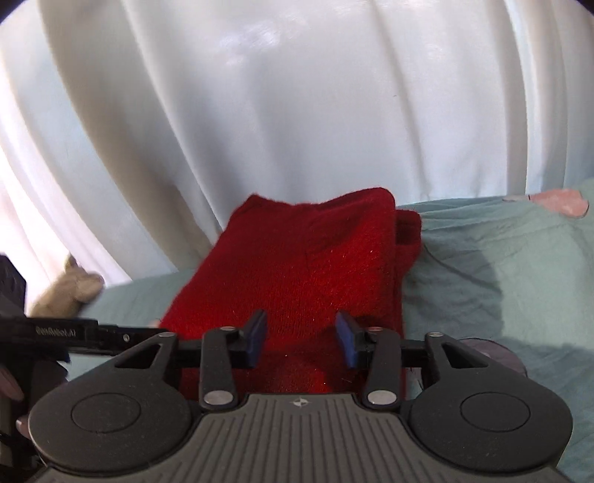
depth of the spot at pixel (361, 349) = 8.8 cm
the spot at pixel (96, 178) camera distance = 41.5 cm
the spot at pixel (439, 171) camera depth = 36.1 cm
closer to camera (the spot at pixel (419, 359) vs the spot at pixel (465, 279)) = the spot at pixel (419, 359)
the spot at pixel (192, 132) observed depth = 35.3 cm
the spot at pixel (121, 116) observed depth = 33.2 cm
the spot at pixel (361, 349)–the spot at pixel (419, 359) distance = 2.1 cm
